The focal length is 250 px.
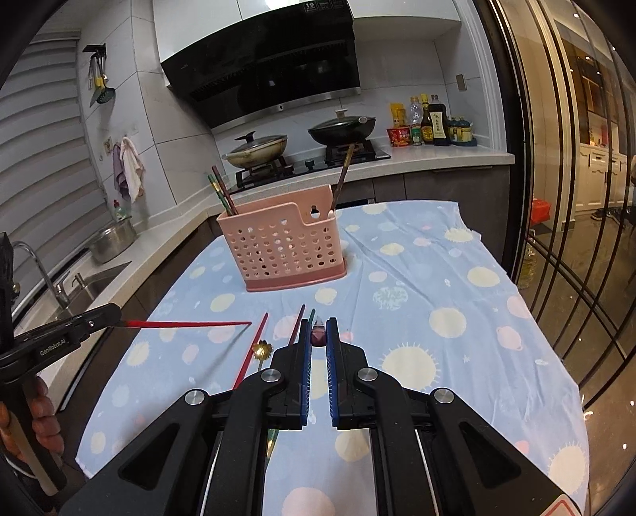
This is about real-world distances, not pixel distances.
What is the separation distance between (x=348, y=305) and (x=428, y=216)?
328 mm

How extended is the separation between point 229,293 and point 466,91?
1387 millimetres

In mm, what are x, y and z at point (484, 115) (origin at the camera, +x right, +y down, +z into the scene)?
(770, -711, 794)

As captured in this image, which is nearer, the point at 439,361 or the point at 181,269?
the point at 439,361

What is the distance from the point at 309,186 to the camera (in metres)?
0.88

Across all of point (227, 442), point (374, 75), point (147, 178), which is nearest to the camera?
point (227, 442)

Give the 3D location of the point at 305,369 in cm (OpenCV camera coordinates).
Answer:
(-0.5, 3.6, 8.0)

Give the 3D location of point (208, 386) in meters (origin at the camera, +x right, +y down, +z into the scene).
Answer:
(-0.147, 0.158, 0.274)

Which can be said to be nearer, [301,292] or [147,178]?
[301,292]

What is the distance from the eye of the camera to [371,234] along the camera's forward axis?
51.9 centimetres

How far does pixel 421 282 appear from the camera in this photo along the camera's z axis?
35.5 cm

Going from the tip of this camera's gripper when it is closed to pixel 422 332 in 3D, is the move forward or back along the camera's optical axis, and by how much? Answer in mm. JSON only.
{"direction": "forward", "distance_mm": 150}

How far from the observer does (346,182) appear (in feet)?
2.86

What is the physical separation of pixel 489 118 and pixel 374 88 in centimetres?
66.9

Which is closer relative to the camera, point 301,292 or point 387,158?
point 301,292

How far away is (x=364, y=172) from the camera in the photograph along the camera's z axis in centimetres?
83.8

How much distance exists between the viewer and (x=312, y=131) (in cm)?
101.0

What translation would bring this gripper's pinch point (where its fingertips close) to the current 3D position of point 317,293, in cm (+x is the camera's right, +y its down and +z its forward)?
(-0.4, 0.6, 26.3)

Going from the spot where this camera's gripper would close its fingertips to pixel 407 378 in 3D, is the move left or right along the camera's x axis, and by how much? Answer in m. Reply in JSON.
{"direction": "right", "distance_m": 0.093}

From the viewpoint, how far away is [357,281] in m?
0.40

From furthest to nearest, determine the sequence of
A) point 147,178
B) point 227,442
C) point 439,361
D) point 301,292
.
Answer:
point 147,178 → point 301,292 → point 439,361 → point 227,442

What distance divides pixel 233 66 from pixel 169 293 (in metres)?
1.03

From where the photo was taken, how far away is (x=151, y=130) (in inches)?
29.52

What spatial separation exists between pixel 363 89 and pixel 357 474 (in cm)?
154.2

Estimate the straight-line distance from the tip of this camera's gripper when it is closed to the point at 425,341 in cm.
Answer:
19.4

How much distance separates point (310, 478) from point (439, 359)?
0.18m

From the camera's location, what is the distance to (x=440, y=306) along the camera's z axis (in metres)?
0.30
